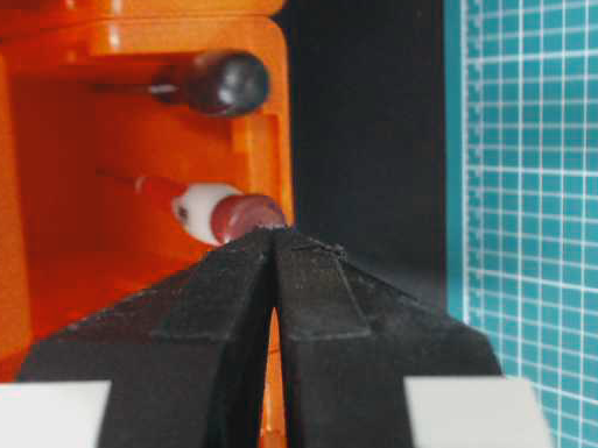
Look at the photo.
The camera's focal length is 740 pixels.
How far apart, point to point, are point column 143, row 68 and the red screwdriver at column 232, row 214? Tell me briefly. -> Best guess: 8.4 cm.
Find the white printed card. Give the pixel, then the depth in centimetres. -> I can't find the white printed card in this picture.
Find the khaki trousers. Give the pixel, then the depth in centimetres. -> I can't find the khaki trousers in this picture.
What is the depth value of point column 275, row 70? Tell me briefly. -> Depth: 22.7 cm.
